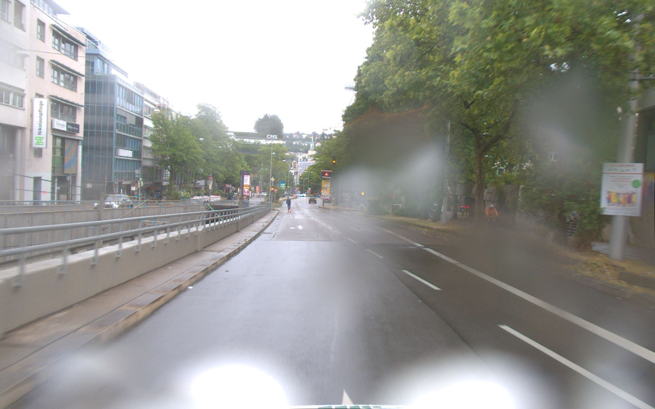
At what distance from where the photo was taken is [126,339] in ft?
21.2

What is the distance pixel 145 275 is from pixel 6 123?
39.2 m

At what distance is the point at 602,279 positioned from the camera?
36.0ft

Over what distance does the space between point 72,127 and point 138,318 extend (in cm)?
5443

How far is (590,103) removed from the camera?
1852 centimetres

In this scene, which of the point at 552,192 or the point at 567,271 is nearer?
the point at 567,271

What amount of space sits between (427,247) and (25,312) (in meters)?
15.7

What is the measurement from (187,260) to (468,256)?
28.9 feet

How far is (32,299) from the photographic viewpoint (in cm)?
590

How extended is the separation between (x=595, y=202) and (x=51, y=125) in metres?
49.6

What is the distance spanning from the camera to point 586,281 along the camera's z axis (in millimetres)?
11439

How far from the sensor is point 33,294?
5.90 metres

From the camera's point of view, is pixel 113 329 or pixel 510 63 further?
pixel 510 63

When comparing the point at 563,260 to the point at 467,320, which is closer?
the point at 467,320

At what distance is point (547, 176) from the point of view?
1530 centimetres

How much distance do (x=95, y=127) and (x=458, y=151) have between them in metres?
54.4

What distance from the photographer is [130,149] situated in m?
78.5

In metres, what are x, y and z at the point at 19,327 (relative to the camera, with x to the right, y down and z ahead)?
(-3.21, 1.23, 5.65)

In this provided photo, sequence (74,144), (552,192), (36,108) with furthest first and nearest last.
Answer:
(74,144), (36,108), (552,192)

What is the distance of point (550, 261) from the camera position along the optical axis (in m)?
14.1

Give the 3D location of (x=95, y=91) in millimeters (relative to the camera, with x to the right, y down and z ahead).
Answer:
(-30314, -13383, 70397)

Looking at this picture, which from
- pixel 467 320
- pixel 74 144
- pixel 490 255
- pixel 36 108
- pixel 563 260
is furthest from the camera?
pixel 74 144

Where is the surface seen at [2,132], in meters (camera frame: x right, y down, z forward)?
(-26.96, -5.36, 45.02)
